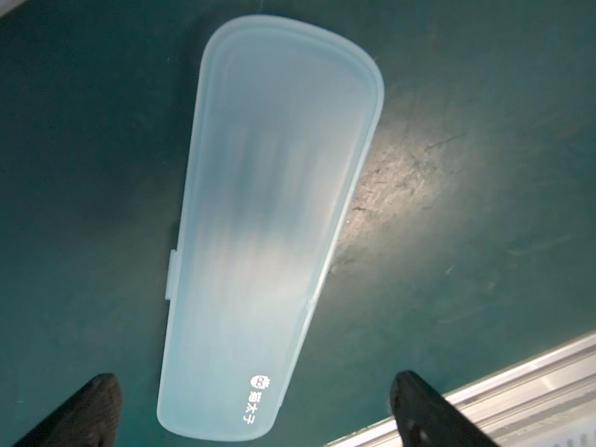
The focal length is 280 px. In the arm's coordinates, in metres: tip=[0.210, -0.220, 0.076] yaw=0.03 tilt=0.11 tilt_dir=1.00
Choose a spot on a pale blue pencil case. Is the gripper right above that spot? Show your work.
Pale blue pencil case: pixel (269, 227)
Spot straight below the gripper: (252, 269)
Gap right in the picture ≈ 0.009 m
Gap up in the picture ≈ 0.022 m
Picture right, in the arm's axes = (cos(yaw), sin(yaw)) = (cos(0.03), sin(0.03)) = (1.000, 0.030)
Picture up, in the arm's axes = (-sin(yaw), cos(yaw)) = (-0.030, 1.000)
Move = gap right × picture right + gap up × picture up = 0.009 × (1.000, 0.030) + 0.022 × (-0.030, 1.000) = (0.008, 0.022) m
Target = tip + move = (0.210, -0.220) + (0.008, 0.022) = (0.218, -0.198) m
Distance to move = √(0.008² + 0.022²) = 0.023 m
Lined up (within 0.02 m)? 0.023 ≥ 0.02, so no
